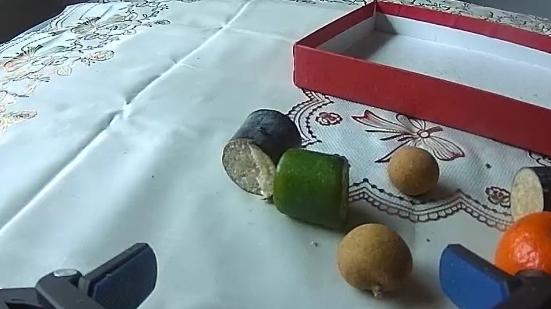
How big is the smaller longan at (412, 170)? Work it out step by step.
Physical size ≈ 2.8 cm
Opposite edges: (387, 170), (439, 170)
Size in pixels = 439 − 387 = 52 px
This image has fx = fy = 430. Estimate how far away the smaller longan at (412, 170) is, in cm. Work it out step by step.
Depth = focal length × physical size ÷ size in pixels = 430 × 2.8 ÷ 52 = 23.2 cm
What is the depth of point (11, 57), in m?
0.398
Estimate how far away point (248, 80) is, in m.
0.340
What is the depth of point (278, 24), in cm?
46.8
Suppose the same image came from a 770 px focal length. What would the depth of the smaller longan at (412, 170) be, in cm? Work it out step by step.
Depth = focal length × physical size ÷ size in pixels = 770 × 2.8 ÷ 52 = 41.5 cm
